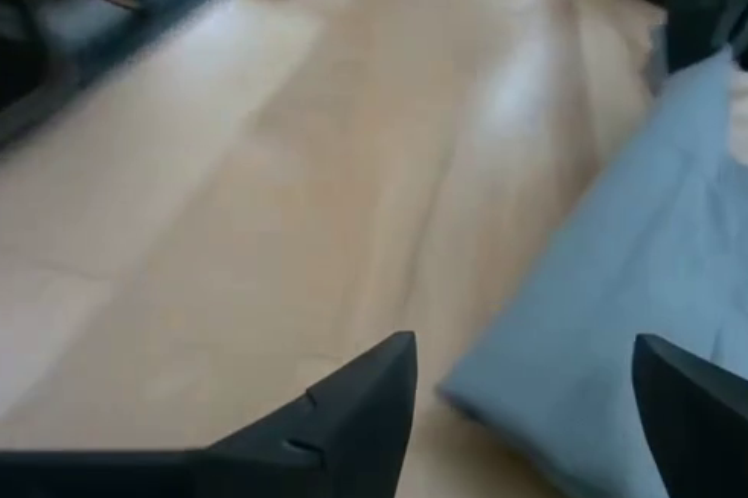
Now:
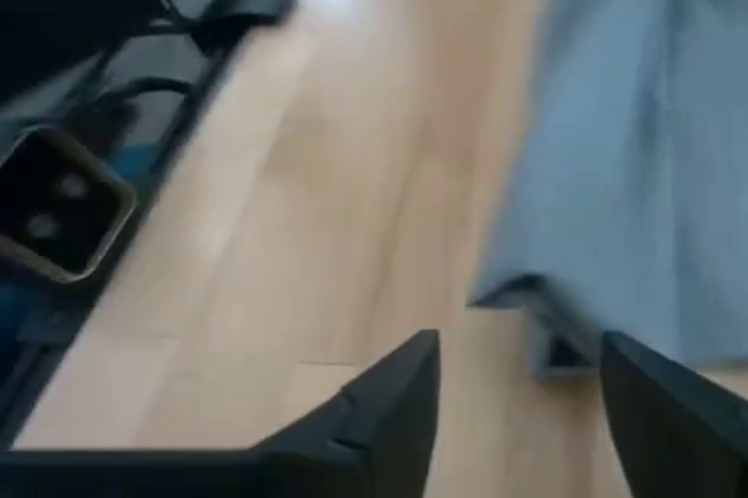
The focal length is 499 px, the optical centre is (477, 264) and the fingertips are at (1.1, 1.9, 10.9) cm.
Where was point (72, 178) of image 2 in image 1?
[10, 10]
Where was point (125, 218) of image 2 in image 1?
[56, 89]
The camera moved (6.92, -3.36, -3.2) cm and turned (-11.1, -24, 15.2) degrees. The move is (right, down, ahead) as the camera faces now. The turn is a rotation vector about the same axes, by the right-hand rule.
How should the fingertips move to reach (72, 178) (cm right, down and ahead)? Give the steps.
In image 1: (10, 10)
Lens distortion: small
Corrected for the turn = (10, 10) rotated by (11.1, 24, -15.2) degrees = (234, 52)
Parallax in x = 234 − 72 = 162 px
Pixels from centre = 234 − 477 = -243 px
Depth = (focal length × move right − pixels from centre × move ahead) / parallax = (499 × 6.92 − (-243) × (-3.2)) / 162 = (3453.08 − 777.6) / 162 = 2675.48 / 162 = 16.5 cm
Right of the camera ≈ -13.6 cm
Down from the camera ≈ -2.9 cm
From the fingertips = (right, down, depth) − fingertips = (-13.6, -2.9, 16.5) − (1.1, 1.9, 10.9) = (-14.7, -4.8, 5.6) cm
If I closed now, would that point be between the fingertips? no
